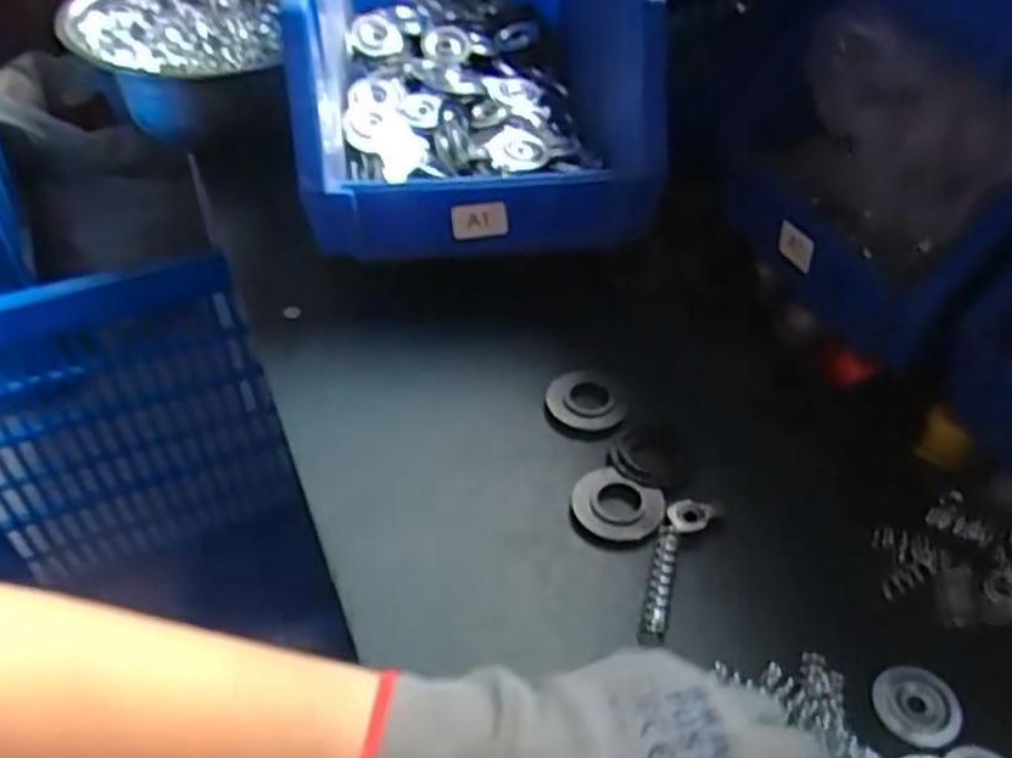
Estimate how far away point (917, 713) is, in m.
0.347
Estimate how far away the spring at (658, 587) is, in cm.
38.0
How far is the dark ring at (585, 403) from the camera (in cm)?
45.9
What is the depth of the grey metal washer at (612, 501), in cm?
40.9
